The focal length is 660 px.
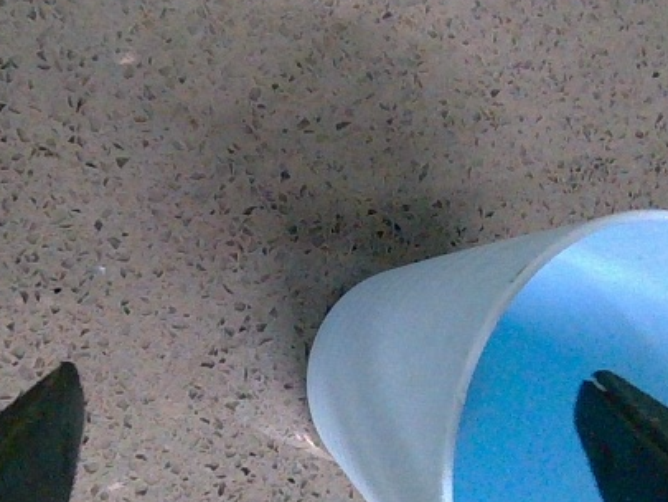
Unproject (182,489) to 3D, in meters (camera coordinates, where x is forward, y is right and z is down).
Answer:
(0.156, -0.037, 0.058)

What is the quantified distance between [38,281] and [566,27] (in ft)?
0.563

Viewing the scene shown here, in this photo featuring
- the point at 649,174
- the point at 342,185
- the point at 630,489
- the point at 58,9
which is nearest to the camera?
the point at 630,489

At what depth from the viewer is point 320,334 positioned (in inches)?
6.39

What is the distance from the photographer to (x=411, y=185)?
186 millimetres

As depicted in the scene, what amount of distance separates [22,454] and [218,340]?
0.284 feet

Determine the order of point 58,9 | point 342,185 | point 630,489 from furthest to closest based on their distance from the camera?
point 342,185
point 58,9
point 630,489

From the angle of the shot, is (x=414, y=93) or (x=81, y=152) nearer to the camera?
(x=81, y=152)

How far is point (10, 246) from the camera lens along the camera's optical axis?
0.143 metres

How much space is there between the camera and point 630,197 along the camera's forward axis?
0.217 meters

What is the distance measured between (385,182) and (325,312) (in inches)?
1.56

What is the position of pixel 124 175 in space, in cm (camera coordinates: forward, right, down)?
(15.4, -5.0, -1.8)

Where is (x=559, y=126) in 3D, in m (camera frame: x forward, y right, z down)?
(0.207, 0.068, -0.038)

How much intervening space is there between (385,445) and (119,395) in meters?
0.072

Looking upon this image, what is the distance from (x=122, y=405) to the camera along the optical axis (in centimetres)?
15.2

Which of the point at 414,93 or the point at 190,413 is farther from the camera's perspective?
the point at 414,93

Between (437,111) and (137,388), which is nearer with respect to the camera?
(137,388)

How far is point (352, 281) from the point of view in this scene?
17.7cm

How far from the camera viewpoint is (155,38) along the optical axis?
0.159 metres

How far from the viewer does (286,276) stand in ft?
0.556

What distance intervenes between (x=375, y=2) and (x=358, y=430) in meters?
0.119

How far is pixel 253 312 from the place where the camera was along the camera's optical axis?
166 mm
